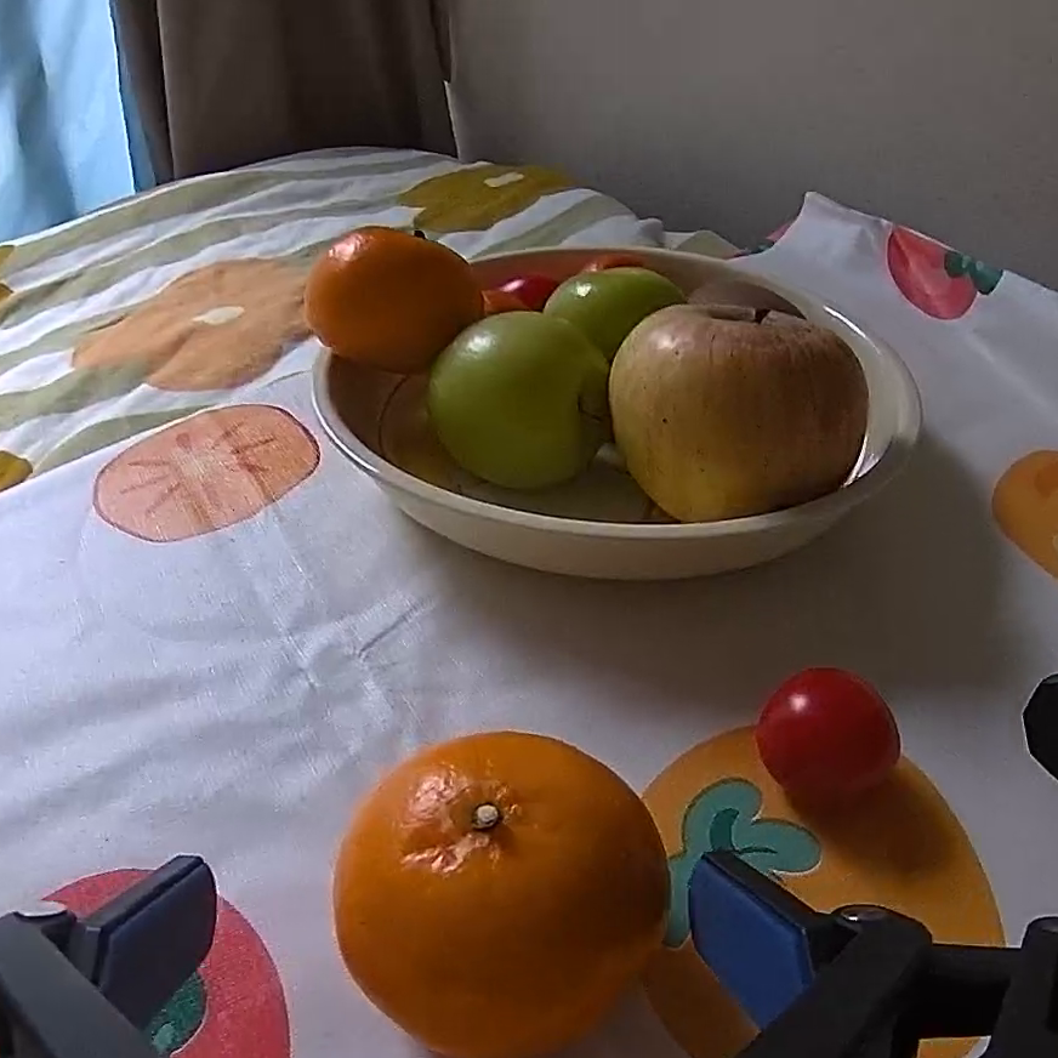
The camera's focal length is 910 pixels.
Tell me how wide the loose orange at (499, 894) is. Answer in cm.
Approx. 5.5 centimeters
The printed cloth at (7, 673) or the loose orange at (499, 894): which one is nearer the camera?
The loose orange
